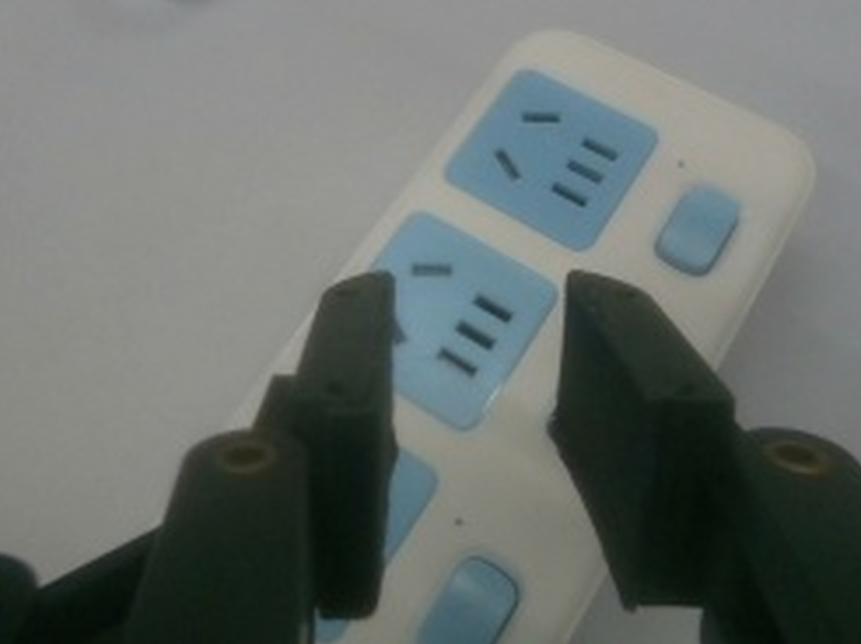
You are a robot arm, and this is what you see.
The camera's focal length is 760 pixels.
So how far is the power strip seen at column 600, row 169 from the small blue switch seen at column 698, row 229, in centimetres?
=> My estimate is 2.2 centimetres.
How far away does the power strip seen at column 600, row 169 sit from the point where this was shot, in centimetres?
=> Estimated at 15.4 centimetres.
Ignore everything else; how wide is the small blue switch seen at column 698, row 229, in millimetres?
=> I'd say 12 millimetres.
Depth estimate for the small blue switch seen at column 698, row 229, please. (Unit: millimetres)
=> Estimated at 146 millimetres.
